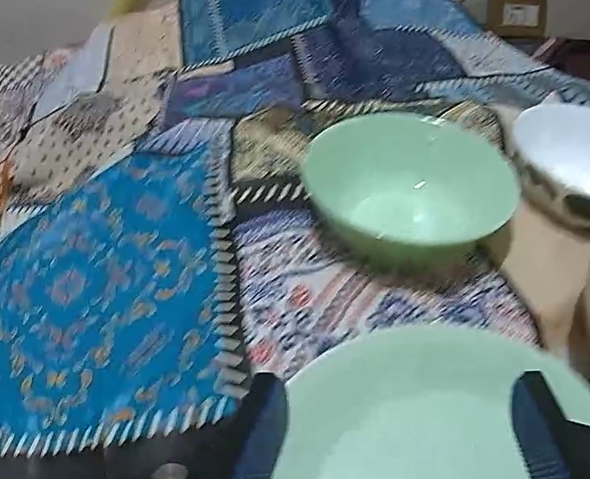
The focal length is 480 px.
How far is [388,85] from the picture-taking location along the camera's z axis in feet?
1.734

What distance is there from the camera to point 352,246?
11.55 inches

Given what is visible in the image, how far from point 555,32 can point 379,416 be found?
2.120 m

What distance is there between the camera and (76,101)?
23.97 inches

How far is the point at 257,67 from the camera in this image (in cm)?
66.8

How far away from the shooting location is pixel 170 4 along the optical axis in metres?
0.797

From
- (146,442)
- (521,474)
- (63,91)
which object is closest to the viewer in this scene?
(521,474)

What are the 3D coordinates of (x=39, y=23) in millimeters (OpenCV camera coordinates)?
(-902, -715, 1330)

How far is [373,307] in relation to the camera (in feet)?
0.904

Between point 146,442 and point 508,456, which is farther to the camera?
point 146,442

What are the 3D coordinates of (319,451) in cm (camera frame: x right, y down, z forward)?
(0.9, 10.2, 21.4)

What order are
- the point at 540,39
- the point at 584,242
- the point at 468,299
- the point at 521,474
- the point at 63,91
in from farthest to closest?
the point at 540,39 > the point at 63,91 > the point at 584,242 > the point at 468,299 > the point at 521,474

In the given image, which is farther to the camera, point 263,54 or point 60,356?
point 263,54

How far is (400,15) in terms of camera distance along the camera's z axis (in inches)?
26.62

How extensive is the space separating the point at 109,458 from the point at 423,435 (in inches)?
6.95

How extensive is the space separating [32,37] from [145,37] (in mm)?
943

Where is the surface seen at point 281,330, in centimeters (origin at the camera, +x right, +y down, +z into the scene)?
(-0.8, 5.2, 27.0)

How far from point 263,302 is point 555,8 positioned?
2.028 meters

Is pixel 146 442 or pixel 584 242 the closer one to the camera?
pixel 146 442

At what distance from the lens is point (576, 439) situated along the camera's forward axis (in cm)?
7.5

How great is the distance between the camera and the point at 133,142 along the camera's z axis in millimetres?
526

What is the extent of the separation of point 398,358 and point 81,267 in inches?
9.69

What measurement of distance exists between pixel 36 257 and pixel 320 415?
0.265 metres
